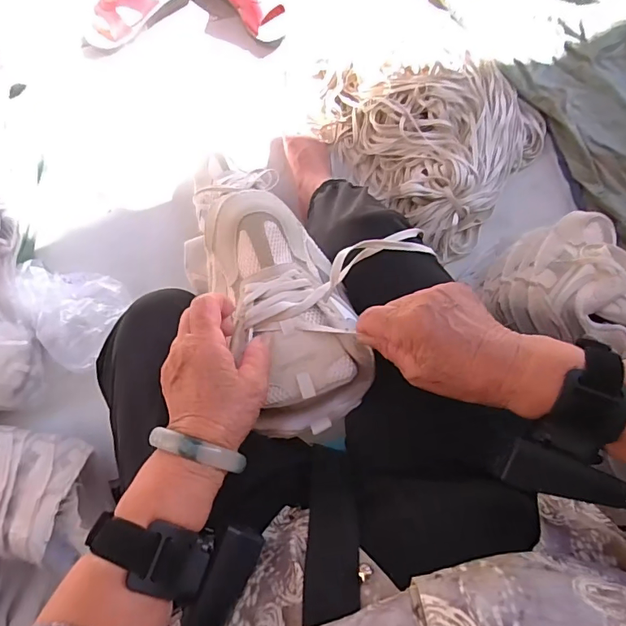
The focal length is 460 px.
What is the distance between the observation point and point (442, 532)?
0.266m

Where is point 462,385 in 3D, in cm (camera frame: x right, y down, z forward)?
(9.6, 4.7, 29.4)

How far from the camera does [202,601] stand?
28.5 centimetres

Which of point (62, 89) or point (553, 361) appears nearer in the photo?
point (553, 361)

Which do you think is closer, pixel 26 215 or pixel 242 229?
pixel 242 229

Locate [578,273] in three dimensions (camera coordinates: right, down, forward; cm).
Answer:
(29.3, -4.4, 50.5)

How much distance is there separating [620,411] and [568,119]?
79.7 centimetres

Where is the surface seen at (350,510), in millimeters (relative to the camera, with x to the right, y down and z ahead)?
(25, 133, 307)

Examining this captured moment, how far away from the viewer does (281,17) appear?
35.53 inches

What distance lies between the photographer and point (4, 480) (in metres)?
0.604

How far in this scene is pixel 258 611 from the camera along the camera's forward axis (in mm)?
273

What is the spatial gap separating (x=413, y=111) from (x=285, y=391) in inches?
25.31

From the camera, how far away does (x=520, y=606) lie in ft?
0.640

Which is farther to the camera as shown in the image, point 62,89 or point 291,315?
point 62,89

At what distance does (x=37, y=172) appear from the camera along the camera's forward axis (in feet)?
2.760

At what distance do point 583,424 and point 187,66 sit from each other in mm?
981

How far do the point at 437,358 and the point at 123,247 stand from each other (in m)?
0.744

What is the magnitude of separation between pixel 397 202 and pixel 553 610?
2.361ft

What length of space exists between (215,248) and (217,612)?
28.4 cm

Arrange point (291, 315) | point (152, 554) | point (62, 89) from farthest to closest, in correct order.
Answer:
1. point (62, 89)
2. point (291, 315)
3. point (152, 554)

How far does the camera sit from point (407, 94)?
80.1cm

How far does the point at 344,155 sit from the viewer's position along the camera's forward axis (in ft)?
2.830

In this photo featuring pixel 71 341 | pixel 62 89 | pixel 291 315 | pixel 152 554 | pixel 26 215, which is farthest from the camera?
pixel 62 89
